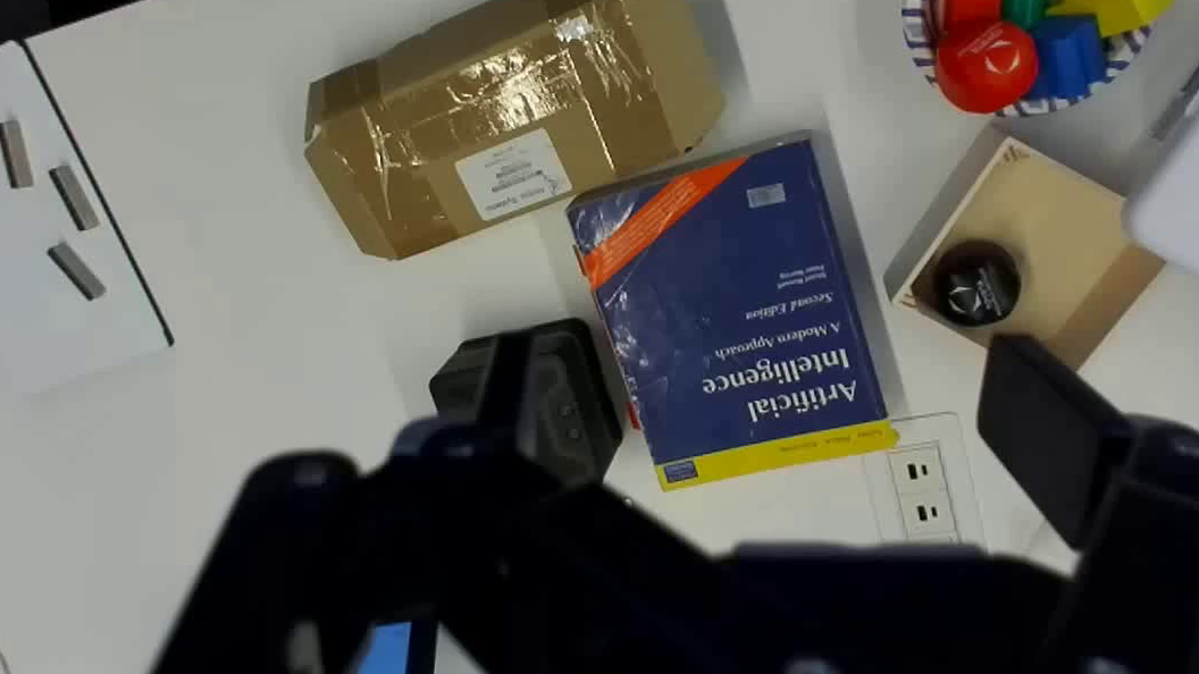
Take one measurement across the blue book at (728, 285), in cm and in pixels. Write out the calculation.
Real size ≈ 21.9 cm
Endpoints: (692, 162), (774, 440)
Apparent size = √((774 - 692)² + (440 - 162)²) = 290 px
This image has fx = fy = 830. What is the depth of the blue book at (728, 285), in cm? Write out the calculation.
Distance from the camera = focal length × real size / apparent size = 830 × 21.9 / 290 = 62.7 cm
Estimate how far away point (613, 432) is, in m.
0.68
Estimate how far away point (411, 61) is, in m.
0.60
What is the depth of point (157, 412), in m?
0.79
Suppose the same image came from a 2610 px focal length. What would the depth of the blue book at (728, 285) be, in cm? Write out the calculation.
Distance from the camera = focal length × real size / apparent size = 2610 × 21.9 / 290 = 197.1 cm
